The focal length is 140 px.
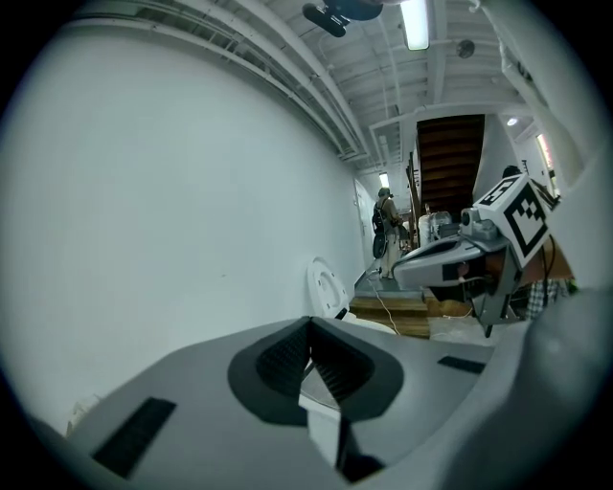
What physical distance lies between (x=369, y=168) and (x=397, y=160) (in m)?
0.708

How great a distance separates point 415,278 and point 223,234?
73.8 centimetres

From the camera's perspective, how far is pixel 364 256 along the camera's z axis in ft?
9.552

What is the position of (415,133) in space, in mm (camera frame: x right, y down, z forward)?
(1783, -1840, 1674)

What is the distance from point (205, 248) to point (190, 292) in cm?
20.2

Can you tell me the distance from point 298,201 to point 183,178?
0.843 m

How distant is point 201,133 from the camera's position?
538mm

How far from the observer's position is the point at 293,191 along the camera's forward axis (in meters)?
1.143

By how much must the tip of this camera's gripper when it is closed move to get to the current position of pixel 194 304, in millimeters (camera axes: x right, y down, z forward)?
(-480, 200, 388)

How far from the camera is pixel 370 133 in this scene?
1.823 metres

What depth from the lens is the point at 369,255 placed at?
10.795 ft

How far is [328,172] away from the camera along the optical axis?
179.3 centimetres

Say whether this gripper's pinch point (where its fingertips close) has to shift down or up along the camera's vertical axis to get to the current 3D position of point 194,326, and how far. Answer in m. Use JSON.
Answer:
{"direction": "down", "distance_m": 0.294}

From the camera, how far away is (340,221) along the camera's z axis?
1948 mm

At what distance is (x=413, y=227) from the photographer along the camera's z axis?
3340 millimetres

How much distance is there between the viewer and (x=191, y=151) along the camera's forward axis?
50.8 cm

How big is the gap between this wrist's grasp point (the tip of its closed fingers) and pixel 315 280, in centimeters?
95.5

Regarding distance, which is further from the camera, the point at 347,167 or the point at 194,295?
the point at 347,167

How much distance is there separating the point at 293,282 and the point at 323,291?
23.5cm

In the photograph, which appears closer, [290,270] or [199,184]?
[199,184]

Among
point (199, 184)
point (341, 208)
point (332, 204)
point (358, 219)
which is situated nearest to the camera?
point (199, 184)

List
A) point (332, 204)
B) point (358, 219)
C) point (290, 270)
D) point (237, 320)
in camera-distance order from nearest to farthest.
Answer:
point (237, 320) < point (290, 270) < point (332, 204) < point (358, 219)

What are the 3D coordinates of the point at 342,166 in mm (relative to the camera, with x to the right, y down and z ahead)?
(654, -1448, 2397)

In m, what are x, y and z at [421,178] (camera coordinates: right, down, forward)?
(2.230, -1.296, 2.207)

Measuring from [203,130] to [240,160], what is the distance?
271 mm

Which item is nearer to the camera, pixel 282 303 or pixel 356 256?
pixel 282 303

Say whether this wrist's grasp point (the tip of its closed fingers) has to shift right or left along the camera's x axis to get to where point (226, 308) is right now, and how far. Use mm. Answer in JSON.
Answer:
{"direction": "left", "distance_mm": 392}
